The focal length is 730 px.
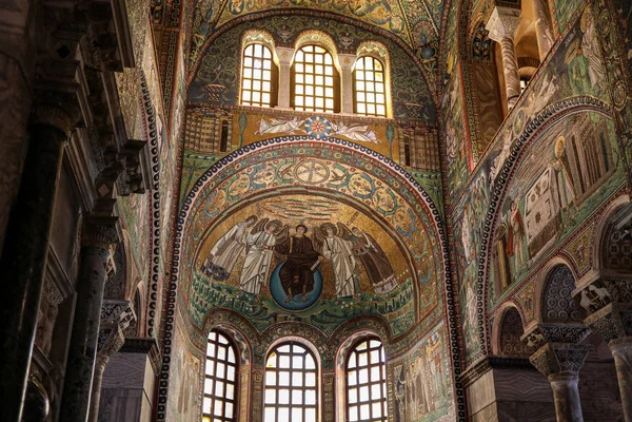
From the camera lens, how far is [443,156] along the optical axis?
50.6 ft

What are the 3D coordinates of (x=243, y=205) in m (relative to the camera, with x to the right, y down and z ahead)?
(-1.57, -0.13, 15.84)

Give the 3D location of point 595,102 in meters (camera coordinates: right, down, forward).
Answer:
(3.54, -1.36, 9.23)

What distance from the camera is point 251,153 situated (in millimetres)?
14812

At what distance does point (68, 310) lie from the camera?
6289mm

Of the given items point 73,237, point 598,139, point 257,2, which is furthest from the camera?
point 257,2

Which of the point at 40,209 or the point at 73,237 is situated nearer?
the point at 40,209

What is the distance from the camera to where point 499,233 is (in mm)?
12398

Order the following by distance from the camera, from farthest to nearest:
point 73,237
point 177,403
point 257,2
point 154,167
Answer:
1. point 257,2
2. point 177,403
3. point 154,167
4. point 73,237

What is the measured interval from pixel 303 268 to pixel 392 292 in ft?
8.06

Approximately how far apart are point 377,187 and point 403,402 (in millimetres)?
4810

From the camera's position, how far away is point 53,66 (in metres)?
5.03

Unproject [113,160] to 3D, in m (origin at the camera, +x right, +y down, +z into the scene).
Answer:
(-1.81, -0.45, 6.53)

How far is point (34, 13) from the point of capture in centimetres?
488

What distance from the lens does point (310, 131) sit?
15.2 meters

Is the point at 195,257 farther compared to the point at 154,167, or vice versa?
the point at 195,257

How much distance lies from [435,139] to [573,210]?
604 centimetres

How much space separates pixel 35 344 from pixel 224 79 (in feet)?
35.7

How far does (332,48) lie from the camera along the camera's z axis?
1686 centimetres

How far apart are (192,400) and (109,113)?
1076 cm

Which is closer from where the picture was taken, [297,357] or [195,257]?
[195,257]

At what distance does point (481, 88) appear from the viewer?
1445 centimetres

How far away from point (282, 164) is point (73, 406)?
9.93m
